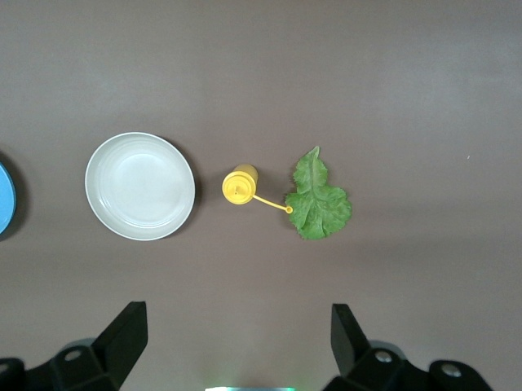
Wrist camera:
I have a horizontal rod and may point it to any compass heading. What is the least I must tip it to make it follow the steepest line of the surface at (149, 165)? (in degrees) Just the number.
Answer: 1
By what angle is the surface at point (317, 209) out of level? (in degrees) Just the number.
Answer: 4
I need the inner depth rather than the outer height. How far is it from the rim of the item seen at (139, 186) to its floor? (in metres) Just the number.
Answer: 0.019
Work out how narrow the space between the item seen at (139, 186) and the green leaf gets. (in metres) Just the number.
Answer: 0.165
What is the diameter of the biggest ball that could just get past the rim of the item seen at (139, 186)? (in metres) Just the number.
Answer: 0.185
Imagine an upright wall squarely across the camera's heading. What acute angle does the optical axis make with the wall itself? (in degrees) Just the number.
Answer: 11
